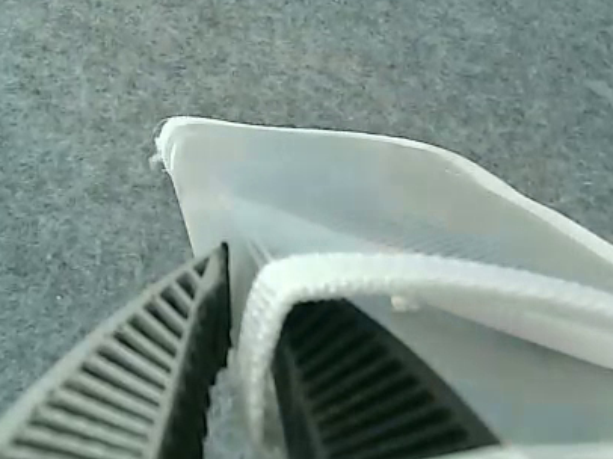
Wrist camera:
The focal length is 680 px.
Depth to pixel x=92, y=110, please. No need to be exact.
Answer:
0.30 m
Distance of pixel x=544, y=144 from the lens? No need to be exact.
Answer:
0.32 m
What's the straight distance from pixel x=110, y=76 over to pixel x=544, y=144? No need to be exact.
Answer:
0.20 m
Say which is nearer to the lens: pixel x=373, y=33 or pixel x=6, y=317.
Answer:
pixel x=6, y=317
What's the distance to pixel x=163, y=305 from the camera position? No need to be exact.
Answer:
0.12 m
